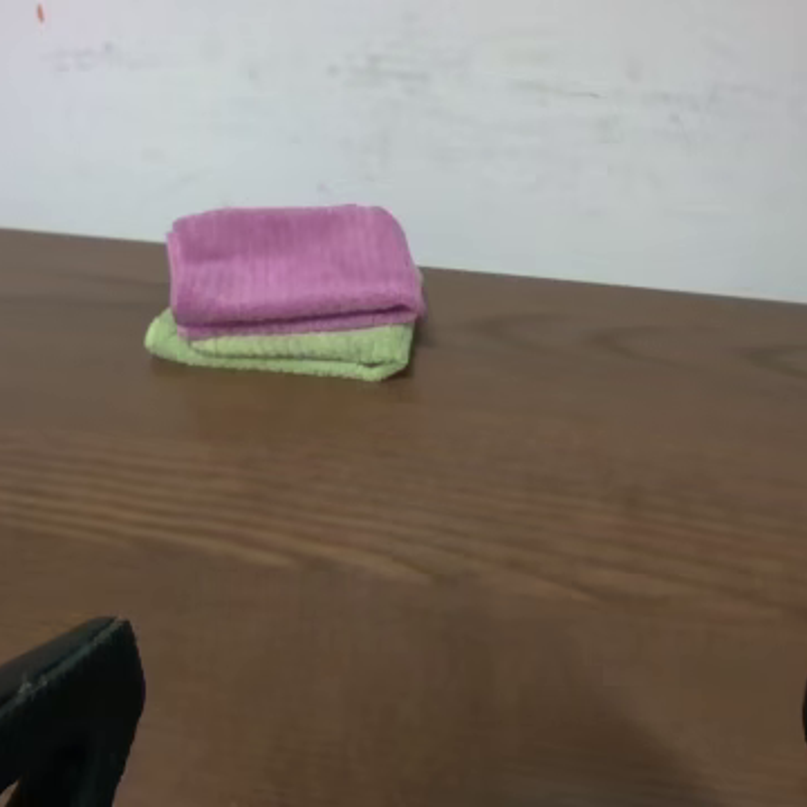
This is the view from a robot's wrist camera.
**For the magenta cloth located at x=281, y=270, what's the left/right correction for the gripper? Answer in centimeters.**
12.0 cm left

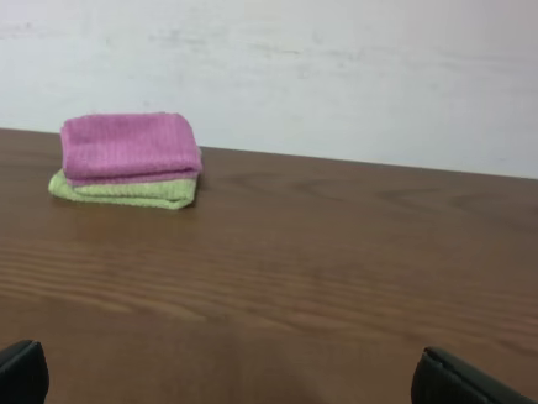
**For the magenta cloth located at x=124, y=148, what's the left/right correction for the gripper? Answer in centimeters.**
12.0 cm left

